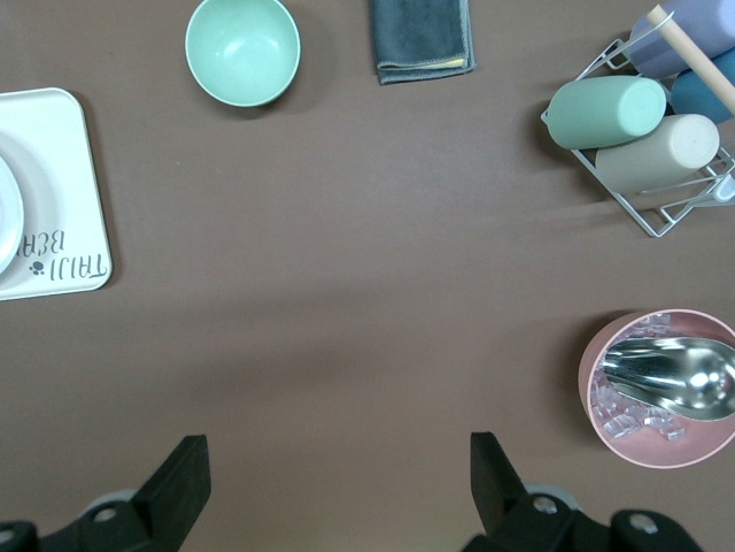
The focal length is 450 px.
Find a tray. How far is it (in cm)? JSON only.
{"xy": [62, 258], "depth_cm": 60.4}
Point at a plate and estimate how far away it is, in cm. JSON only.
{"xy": [12, 201], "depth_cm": 59.0}
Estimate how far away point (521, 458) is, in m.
0.630
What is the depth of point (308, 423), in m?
0.629
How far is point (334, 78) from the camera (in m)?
0.571
